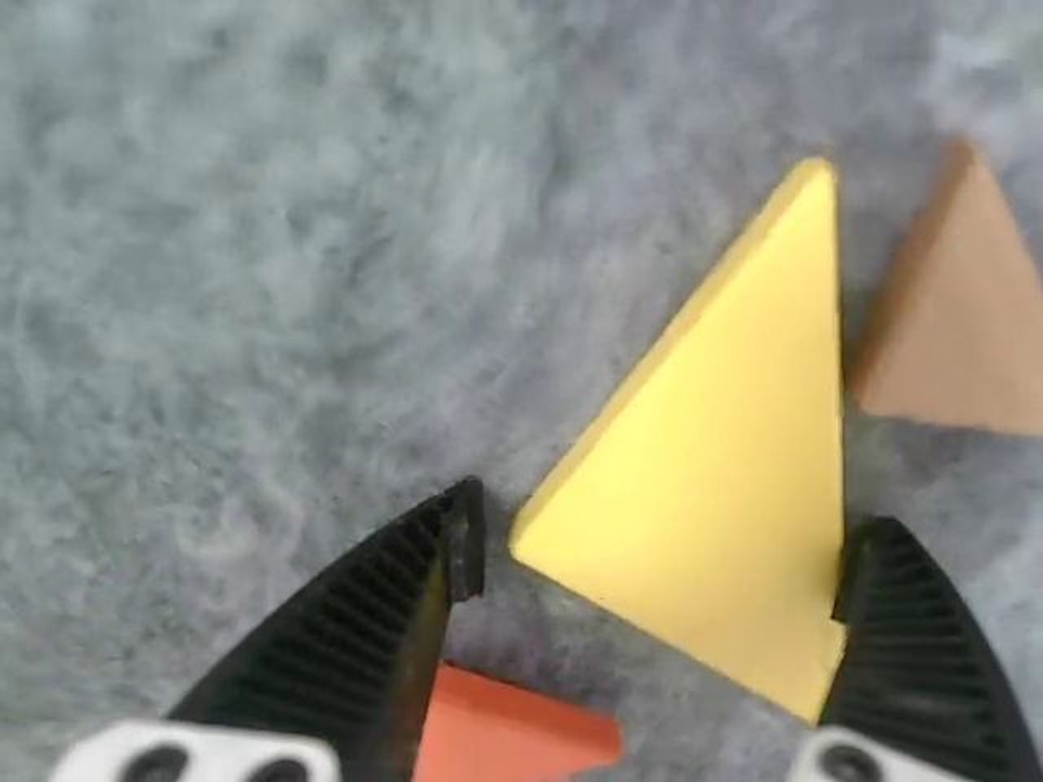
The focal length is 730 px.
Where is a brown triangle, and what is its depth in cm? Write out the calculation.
Location: (955, 326)
Endpoints: (945, 170), (945, 426)
Size in pixels = 426 - 170 = 256 px
Real size ~ 3.4 cm
Distance from the camera = focal length * real size / size in pixels = 730 * 3.4 / 256 = 9.7 cm
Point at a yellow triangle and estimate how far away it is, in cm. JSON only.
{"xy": [716, 471], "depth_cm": 10.4}
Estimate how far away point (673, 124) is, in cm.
9.2
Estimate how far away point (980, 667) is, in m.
0.085
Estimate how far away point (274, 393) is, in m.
0.108
